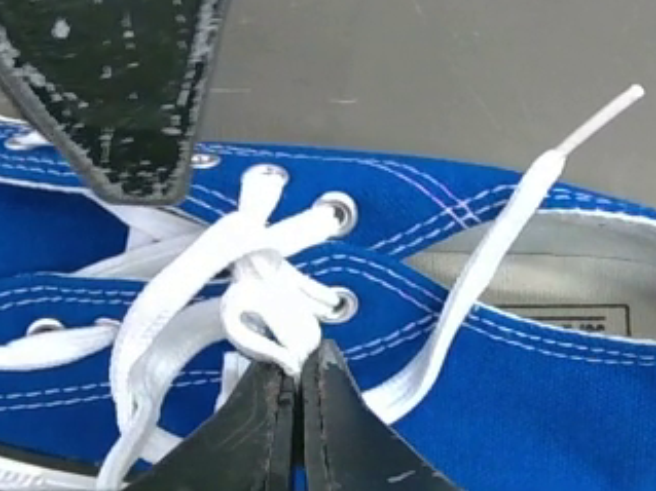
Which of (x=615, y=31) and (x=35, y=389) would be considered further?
(x=615, y=31)

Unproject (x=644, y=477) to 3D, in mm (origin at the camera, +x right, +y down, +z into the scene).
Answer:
(67, 49, 171)

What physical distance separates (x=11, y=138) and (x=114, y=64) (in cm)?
10.0

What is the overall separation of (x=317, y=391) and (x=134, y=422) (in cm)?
5.3

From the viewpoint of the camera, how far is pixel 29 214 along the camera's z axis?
18.5cm

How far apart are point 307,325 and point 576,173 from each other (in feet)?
0.386

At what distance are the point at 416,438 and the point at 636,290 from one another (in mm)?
68

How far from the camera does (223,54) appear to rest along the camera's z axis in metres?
0.249

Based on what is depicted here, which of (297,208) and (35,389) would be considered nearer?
(297,208)

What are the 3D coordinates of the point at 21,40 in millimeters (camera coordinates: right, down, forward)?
(-36, -24, 92)

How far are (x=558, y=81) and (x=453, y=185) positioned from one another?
0.101 metres

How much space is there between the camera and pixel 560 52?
24.7 cm

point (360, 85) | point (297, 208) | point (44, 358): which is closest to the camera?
point (297, 208)

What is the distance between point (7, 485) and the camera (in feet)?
0.607

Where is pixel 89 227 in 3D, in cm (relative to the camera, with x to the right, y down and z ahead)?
(-5.6, -0.4, 18.5)

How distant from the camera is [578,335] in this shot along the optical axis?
17.0 centimetres

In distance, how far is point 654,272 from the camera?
0.198 meters

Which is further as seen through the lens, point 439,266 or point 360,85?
point 360,85

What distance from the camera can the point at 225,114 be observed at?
0.242 m

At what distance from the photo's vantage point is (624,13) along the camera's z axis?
251mm

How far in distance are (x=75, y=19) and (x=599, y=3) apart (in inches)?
7.91

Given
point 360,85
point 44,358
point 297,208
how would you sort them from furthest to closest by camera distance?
point 360,85, point 44,358, point 297,208

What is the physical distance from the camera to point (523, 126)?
0.239 metres
